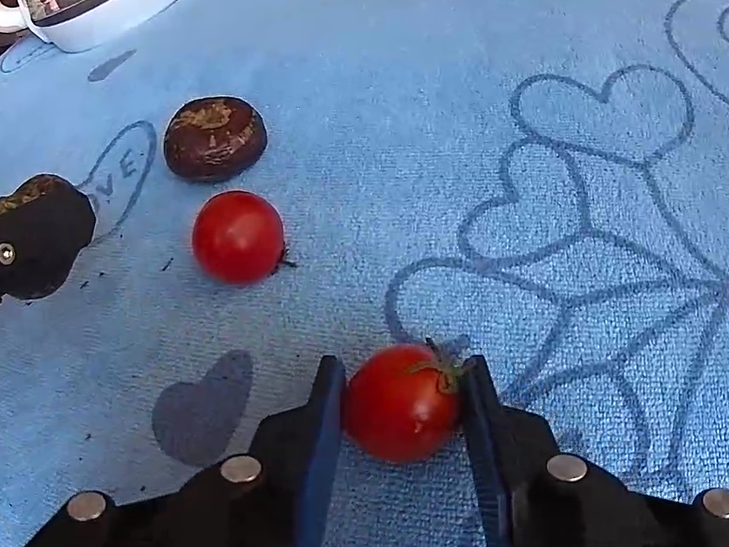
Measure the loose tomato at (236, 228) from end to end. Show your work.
Real span ≈ 2.9 cm
Opposite edges: (231, 191), (244, 285)
Apparent span = √((244 − 231)² + (285 − 191)²) = 95 px
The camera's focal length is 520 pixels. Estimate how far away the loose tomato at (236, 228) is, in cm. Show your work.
Distance from the camera = focal length × real span / apparent span = 520 × 2.9 / 95 = 15.9 cm
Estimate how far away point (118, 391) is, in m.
0.14
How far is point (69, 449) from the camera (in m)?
0.13
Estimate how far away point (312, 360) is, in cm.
14.2
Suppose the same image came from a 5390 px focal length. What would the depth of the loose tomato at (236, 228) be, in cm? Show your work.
Distance from the camera = focal length × real span / apparent span = 5390 × 2.9 / 95 = 164.5 cm
